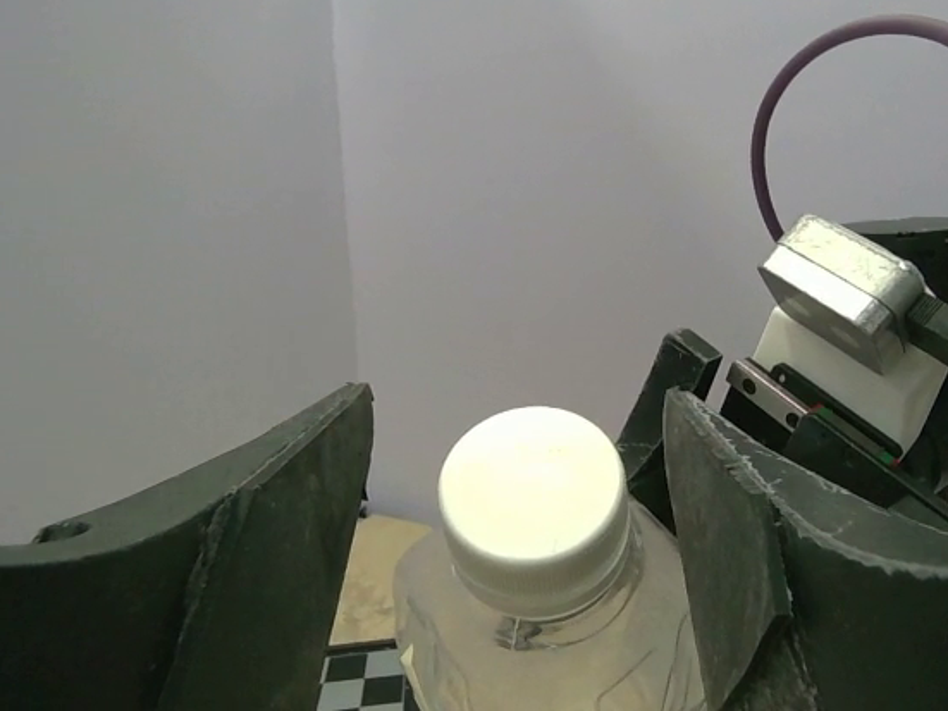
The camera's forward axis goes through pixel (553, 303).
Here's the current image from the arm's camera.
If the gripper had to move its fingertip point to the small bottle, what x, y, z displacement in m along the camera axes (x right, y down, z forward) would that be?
(0.007, 0.034, -0.019)

